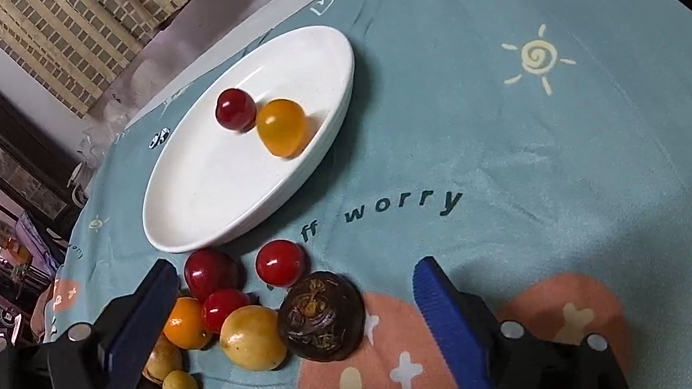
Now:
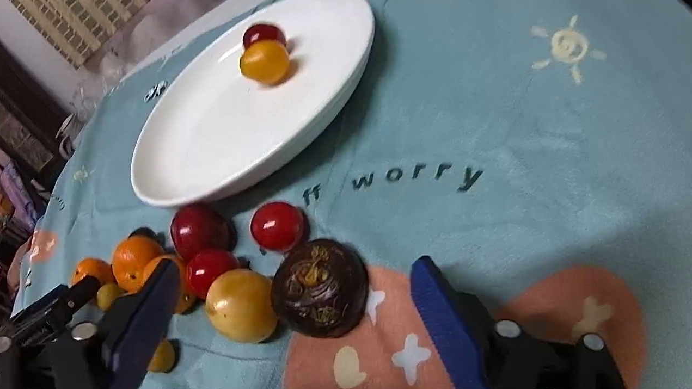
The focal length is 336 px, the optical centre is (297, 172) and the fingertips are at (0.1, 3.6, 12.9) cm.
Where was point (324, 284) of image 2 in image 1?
[322, 313]
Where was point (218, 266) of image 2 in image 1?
[230, 304]
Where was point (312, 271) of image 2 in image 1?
[311, 302]
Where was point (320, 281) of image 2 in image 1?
[319, 311]
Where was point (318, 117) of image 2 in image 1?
[310, 154]
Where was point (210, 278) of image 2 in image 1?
[223, 315]
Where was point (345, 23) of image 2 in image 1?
[327, 59]
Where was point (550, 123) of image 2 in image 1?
[523, 139]
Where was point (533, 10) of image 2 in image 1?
[504, 23]
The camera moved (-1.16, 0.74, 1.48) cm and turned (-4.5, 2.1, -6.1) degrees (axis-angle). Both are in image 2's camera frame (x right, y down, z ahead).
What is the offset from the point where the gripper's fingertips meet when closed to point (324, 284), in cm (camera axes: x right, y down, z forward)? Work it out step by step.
Same point in image 1: (322, 313)
Lens distortion: small
Corrected for the turn = (322, 313) rotated by (4.5, -2.1, 6.1) degrees = (296, 284)
Shift in x = 296 - 324 = -28 px
Pixels from centre = 296 - 297 = -1 px
Depth = (focal length × move right - pixels from centre × move ahead) / shift = (336 × (-1.16) - (-1) × 1.48) / (-28) = (-389.76 - (-1.48)) / (-28) = -388.28 / (-28) = 13.9 cm
Right of the camera ≈ 1.1 cm
Down from the camera ≈ 4.8 cm
Offset = (right, down, depth) - fingertips = (1.1, 4.8, 13.9) - (0.1, 3.6, 12.9) = (1.0, 1.2, 1.0) cm
If I closed now, would that point be between the fingertips? maybe
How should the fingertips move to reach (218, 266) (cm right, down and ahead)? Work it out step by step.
Same point in image 1: (230, 304)
Lens distortion: too large to triangulate
Depth by eye ≈ 17.7 cm
Right of the camera ≈ -4.4 cm
Down from the camera ≈ 5.2 cm
Offset = (right, down, depth) - fingertips = (-4.4, 5.2, 17.7) - (0.1, 3.6, 12.9) = (-4.5, 1.6, 4.8) cm
If I closed now, would that point be between the fingertips? no
